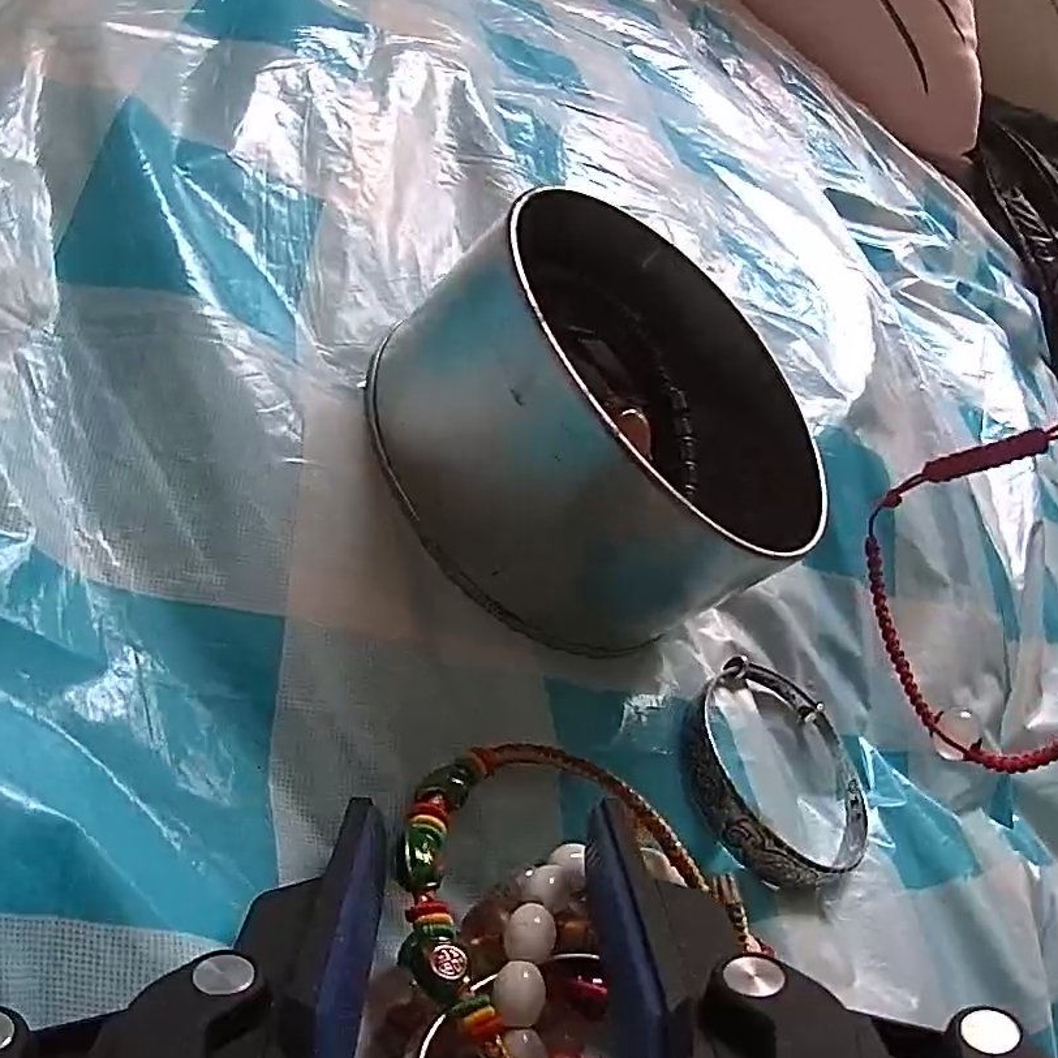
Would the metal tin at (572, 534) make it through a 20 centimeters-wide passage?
yes
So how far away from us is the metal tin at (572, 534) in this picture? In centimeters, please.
Depth: 14.3 centimeters.
